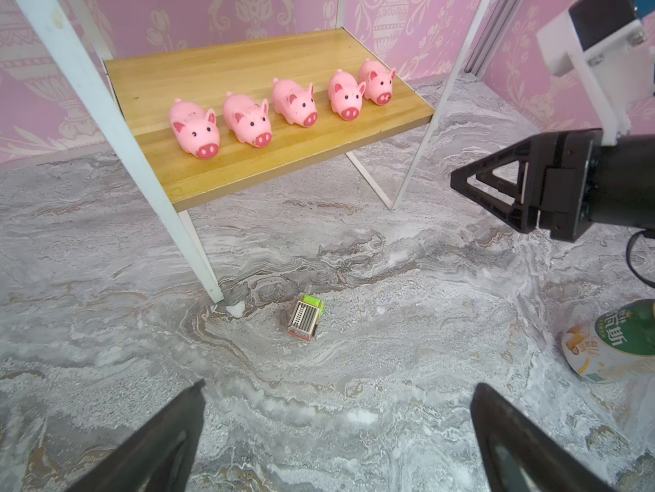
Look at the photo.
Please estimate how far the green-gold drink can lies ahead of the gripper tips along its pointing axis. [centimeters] 14.4 centimeters forward.
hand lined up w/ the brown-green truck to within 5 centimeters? No.
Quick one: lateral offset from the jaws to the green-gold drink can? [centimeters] Probably 30.4 centimeters to the right.
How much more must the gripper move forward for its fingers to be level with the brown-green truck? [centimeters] Still 17.0 centimeters.
